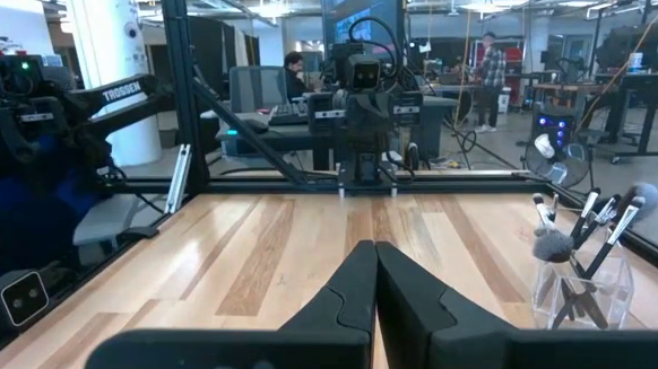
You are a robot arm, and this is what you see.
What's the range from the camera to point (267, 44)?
About 4287 millimeters

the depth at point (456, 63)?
About 4399 millimeters

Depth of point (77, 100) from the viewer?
About 704 millimeters

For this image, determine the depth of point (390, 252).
About 96 millimeters

